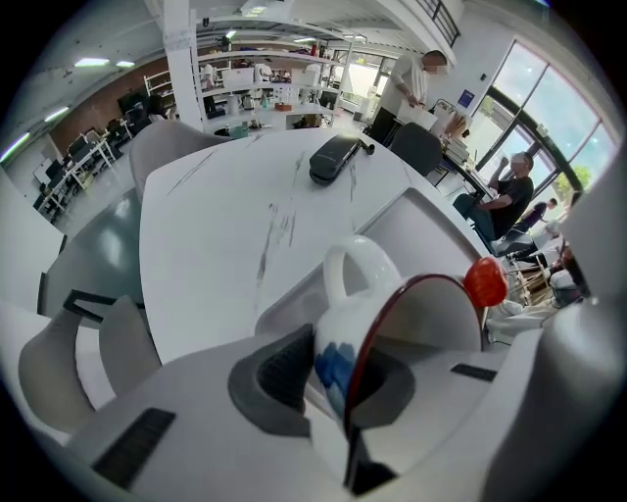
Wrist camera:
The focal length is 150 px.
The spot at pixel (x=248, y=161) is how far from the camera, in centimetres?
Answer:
27.5cm
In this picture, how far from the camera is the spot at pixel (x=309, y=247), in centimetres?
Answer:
19.9cm
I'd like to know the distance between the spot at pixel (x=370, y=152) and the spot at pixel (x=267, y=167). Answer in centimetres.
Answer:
27.7cm
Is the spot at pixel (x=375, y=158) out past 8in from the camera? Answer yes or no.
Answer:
yes
